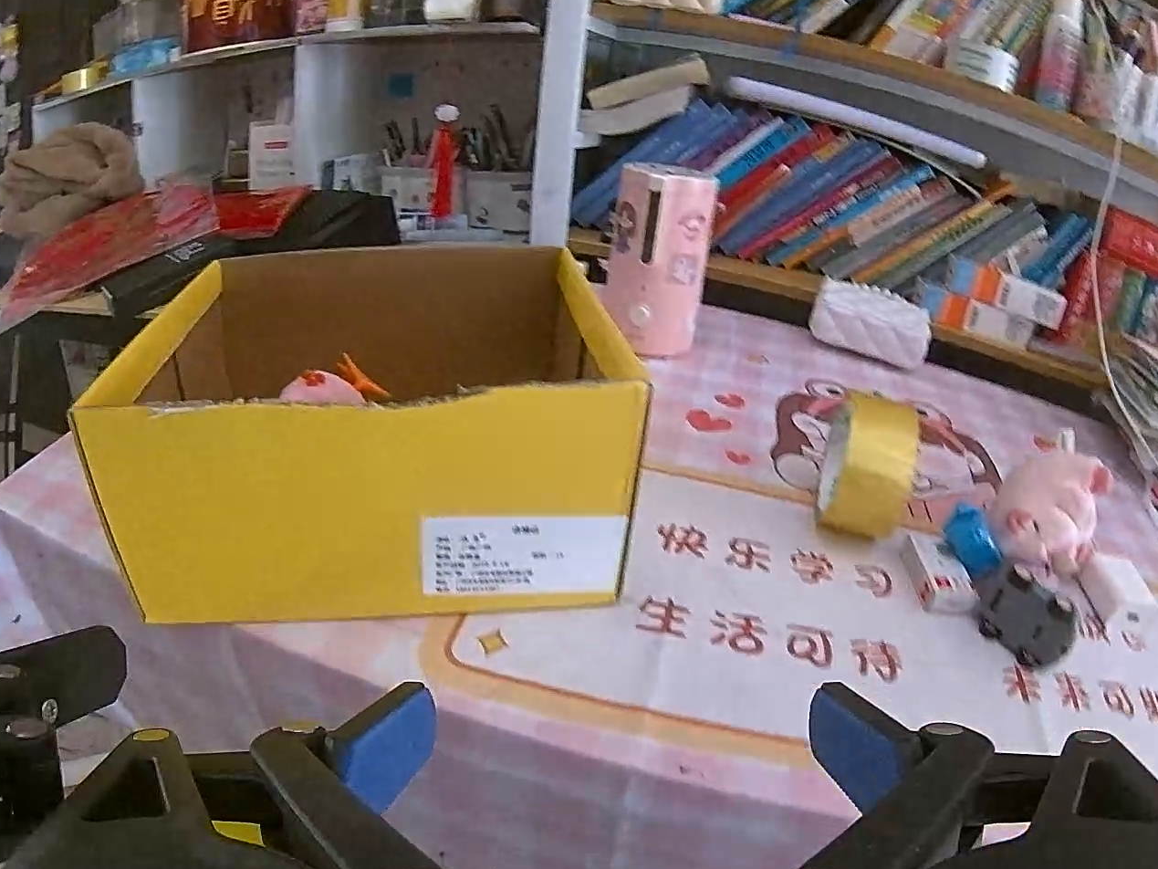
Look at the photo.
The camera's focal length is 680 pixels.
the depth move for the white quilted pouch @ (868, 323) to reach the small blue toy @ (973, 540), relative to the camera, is closer
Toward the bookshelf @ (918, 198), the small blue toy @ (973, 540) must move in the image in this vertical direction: up.
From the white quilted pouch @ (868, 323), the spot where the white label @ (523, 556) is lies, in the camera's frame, 288 millimetres left, 216 millimetres down and 331 millimetres back.
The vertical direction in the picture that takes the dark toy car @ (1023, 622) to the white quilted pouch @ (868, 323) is up.
